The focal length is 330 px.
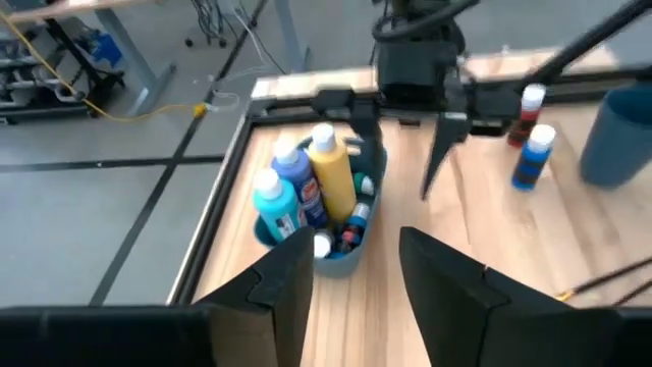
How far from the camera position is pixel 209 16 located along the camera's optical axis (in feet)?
9.970

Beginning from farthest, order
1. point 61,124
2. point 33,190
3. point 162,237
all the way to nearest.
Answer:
1. point 61,124
2. point 33,190
3. point 162,237

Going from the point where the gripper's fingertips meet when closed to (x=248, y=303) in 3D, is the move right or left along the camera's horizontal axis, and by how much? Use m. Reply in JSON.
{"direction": "left", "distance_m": 0.025}

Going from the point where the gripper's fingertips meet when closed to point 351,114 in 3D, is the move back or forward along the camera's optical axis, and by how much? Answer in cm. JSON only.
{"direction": "forward", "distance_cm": 20.9}

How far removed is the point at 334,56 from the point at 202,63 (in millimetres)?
1184

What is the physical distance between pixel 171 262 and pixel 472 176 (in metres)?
1.467

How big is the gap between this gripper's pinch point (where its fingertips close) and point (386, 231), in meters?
0.388

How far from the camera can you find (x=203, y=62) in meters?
2.851

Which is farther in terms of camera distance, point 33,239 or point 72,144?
point 72,144

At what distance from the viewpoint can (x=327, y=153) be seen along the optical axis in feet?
1.357

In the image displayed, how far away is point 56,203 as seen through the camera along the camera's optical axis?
197.5 cm

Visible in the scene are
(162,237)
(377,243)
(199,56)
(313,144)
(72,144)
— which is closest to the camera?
(313,144)

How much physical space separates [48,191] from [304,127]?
2.217 metres

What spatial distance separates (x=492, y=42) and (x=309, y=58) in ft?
4.386

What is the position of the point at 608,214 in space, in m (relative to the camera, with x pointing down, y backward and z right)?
(0.038, -0.443, 0.381)

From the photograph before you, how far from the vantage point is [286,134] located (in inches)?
26.43

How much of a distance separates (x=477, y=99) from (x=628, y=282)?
30.9cm

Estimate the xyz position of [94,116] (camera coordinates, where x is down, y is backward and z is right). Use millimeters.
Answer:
(-546, -2553, -1836)

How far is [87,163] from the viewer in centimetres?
218.5

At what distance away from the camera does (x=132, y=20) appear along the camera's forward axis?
3.717m

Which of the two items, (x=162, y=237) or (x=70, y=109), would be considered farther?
(x=70, y=109)

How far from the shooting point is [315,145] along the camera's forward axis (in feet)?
1.361

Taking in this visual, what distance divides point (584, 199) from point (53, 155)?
2.973 meters

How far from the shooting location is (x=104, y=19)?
2.230 m

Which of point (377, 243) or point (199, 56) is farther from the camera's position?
point (199, 56)

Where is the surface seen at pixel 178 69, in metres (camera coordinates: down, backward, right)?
(-1.010, -2.836, -1.299)

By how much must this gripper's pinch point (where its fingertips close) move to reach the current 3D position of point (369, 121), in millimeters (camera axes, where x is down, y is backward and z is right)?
(-80, -204, 28)
